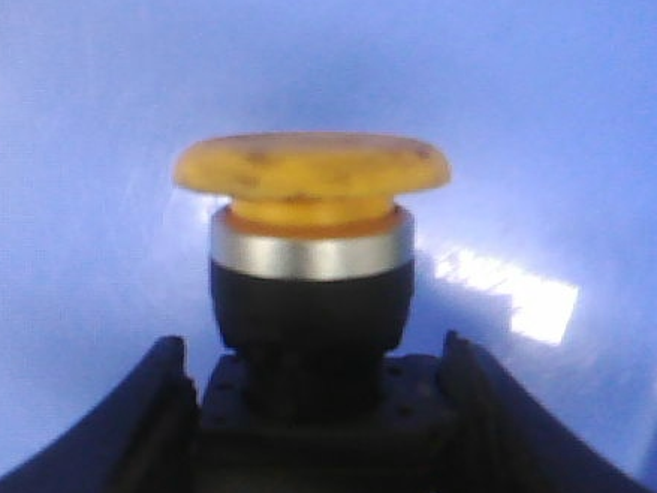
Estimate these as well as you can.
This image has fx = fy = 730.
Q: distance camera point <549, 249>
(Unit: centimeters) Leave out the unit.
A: 20.6
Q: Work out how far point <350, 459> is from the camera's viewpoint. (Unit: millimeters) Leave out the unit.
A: 101
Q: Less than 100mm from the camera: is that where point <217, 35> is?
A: nope
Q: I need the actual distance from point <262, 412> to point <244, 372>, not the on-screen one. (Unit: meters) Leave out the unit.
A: 0.007
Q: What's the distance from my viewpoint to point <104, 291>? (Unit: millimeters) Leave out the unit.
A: 201
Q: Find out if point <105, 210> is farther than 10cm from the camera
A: yep
